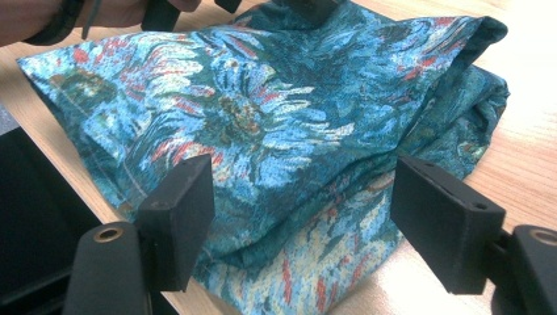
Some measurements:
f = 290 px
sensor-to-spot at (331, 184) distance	13.2 centimeters
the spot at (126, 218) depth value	14.8 centimeters
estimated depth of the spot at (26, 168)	18.6 centimeters
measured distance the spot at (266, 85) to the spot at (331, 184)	7.6 centimeters
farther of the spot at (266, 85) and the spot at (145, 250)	The spot at (266, 85)
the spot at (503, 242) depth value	6.6 centimeters
